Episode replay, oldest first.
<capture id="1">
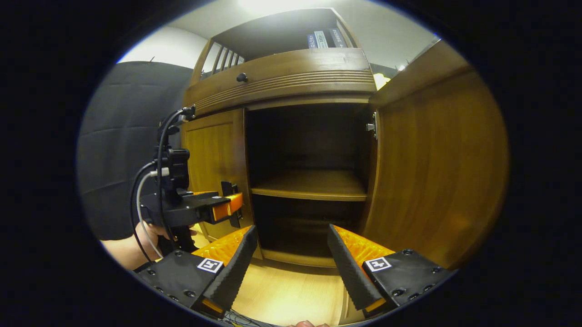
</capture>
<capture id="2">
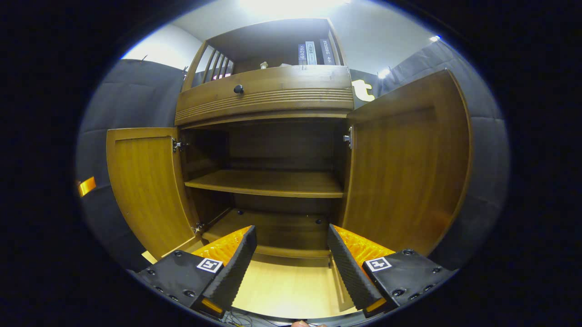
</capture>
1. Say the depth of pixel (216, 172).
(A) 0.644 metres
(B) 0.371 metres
A
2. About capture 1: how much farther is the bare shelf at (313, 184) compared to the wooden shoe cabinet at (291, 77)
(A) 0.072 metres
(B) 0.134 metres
B
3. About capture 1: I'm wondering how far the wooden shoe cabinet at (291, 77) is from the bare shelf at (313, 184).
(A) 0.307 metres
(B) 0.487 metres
A
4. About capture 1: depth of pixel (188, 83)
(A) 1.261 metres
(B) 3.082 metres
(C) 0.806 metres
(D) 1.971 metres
C
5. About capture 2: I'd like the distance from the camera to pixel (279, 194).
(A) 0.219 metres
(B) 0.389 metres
B
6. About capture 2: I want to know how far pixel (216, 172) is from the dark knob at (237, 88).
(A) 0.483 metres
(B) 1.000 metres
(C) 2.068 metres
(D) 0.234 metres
A
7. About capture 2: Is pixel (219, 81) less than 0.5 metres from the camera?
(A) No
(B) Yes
B
